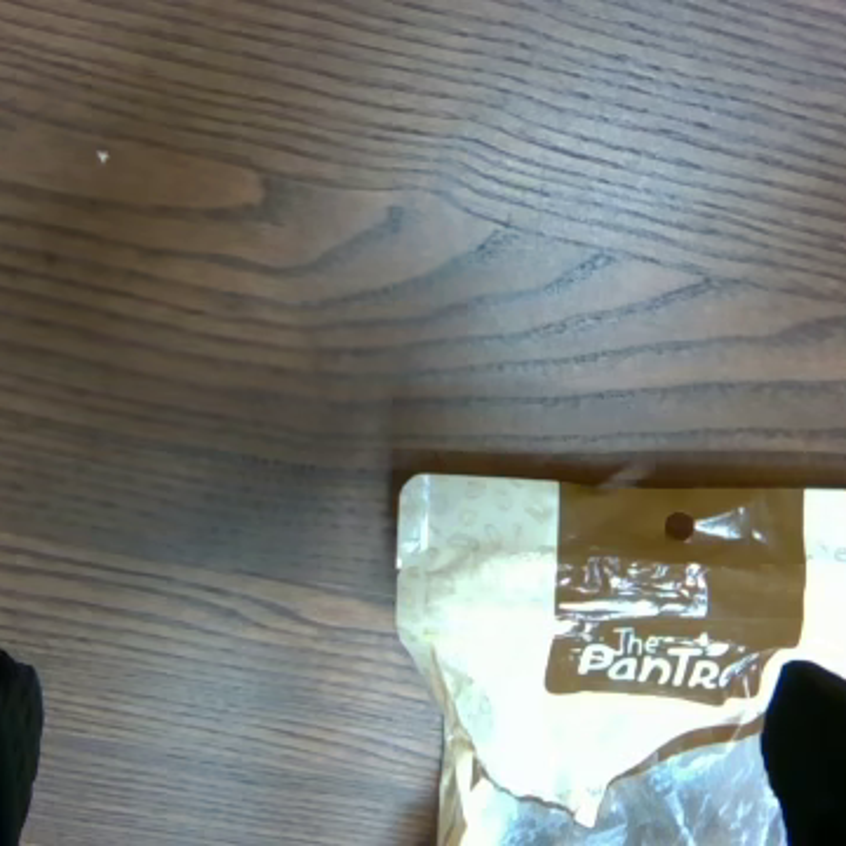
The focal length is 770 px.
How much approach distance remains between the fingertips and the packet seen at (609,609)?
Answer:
101 mm
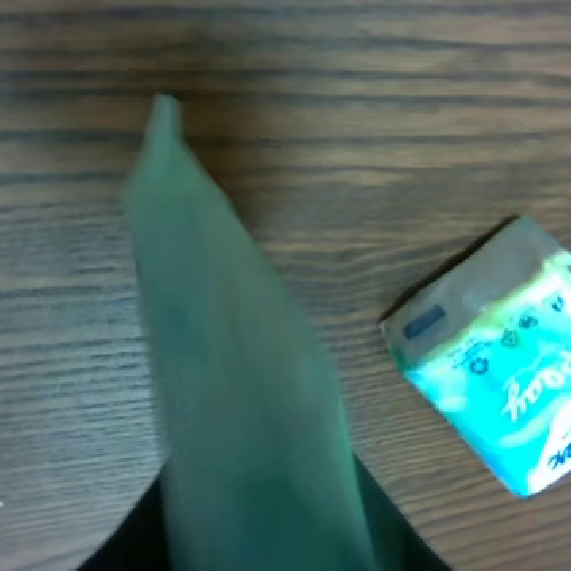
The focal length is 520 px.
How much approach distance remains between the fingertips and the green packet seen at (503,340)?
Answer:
44 mm
